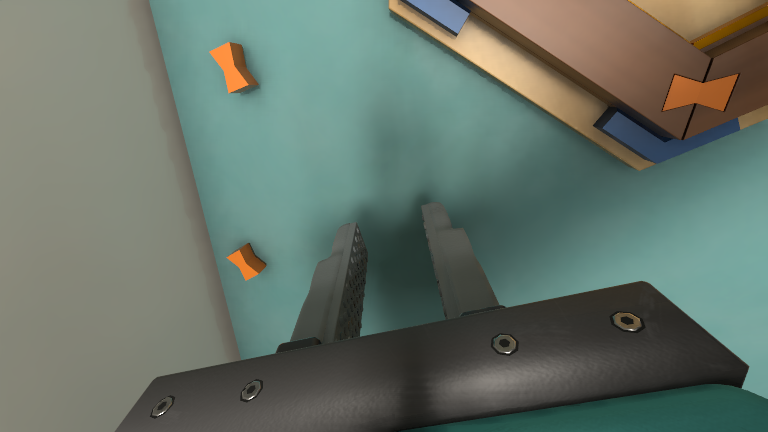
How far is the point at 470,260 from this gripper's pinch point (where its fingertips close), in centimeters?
5.9

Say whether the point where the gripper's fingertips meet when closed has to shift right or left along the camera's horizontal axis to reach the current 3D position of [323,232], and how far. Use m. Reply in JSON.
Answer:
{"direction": "left", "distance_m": 0.051}

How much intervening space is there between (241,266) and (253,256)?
0.47 inches

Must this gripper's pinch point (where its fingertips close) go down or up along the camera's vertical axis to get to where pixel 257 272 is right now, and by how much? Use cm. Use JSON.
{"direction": "down", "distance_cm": 3.7}

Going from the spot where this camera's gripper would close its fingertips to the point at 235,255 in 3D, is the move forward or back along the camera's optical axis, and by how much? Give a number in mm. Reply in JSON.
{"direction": "forward", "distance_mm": 83}

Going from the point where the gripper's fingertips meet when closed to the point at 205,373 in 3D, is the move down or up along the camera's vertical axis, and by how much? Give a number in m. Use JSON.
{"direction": "down", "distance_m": 0.029}

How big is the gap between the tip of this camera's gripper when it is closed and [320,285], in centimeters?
5.4

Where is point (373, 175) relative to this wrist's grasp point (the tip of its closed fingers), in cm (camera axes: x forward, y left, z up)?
(5.6, 1.2, 3.5)

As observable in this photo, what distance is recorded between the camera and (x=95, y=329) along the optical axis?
18.0cm

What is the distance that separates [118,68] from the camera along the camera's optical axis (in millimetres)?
184

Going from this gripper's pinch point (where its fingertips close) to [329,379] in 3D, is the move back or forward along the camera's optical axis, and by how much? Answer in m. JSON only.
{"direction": "back", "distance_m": 0.094}

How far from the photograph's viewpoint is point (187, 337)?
0.250 meters

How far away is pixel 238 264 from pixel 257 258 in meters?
0.015

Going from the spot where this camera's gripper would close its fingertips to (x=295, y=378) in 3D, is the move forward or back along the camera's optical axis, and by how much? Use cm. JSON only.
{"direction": "back", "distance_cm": 9.2}

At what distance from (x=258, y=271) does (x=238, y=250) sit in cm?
2.3

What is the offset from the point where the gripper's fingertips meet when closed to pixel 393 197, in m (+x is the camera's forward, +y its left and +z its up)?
(0.060, -0.002, 0.020)

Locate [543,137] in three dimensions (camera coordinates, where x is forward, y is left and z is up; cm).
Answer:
(18.2, -9.6, 4.7)

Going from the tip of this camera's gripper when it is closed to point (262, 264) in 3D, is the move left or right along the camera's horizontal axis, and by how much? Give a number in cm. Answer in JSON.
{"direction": "left", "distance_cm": 10.4}

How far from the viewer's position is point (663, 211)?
0.188 metres

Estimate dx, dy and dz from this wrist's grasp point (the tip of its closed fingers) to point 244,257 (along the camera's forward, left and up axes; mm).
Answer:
(84, 114, -25)
